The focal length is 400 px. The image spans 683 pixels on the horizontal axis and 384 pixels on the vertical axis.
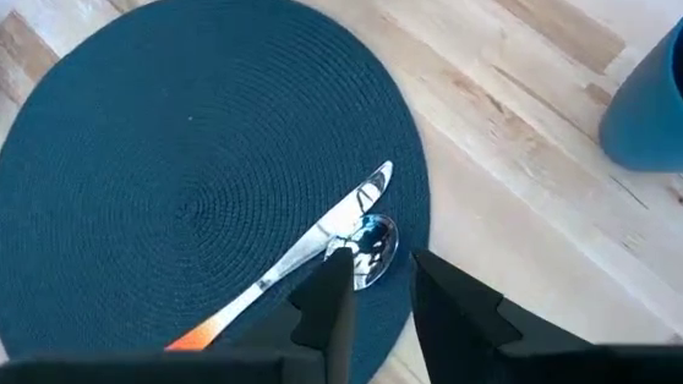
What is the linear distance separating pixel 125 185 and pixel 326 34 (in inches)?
8.17

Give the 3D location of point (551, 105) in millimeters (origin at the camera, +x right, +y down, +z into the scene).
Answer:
(149, -61, 280)

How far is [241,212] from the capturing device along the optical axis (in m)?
0.309

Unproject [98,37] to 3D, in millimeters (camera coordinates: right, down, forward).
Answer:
(-221, -141, 364)

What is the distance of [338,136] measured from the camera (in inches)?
11.98

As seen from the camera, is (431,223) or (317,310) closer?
(317,310)

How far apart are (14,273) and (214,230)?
0.624 ft

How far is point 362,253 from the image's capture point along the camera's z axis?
0.251 metres

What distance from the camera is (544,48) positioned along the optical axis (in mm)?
287

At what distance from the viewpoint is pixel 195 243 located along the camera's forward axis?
0.312 meters

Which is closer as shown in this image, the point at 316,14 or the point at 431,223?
the point at 431,223

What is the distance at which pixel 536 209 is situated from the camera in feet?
0.885

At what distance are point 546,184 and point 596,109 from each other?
0.208 feet

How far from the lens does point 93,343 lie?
315mm

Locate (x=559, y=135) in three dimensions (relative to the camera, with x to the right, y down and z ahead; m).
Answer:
(0.153, -0.040, 0.275)

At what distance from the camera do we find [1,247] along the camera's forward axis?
34.8 cm

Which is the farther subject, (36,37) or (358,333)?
(36,37)

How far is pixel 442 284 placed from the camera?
0.081m

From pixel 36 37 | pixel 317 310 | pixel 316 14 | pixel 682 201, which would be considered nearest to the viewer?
pixel 317 310

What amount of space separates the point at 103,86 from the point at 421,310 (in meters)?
0.369

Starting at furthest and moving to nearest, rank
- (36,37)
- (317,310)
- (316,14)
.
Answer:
(36,37) > (316,14) > (317,310)

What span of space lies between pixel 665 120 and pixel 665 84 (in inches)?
0.74

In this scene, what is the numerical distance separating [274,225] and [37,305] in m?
0.218
